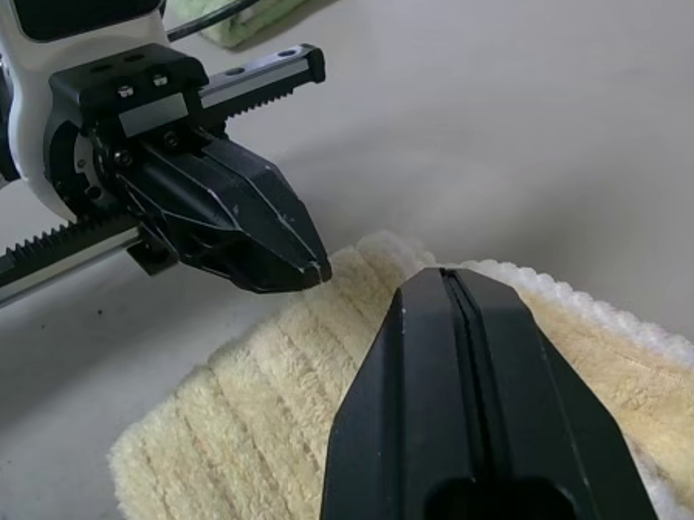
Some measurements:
camera range to the spot at column 539, row 378 (millimeters):
68
the spot at column 539, row 378 / the spot at column 595, row 446 distance (millimeters):
9
estimated 3D distance, the spot at column 211, row 236 to the spot at column 262, row 25 (millimeters):
352
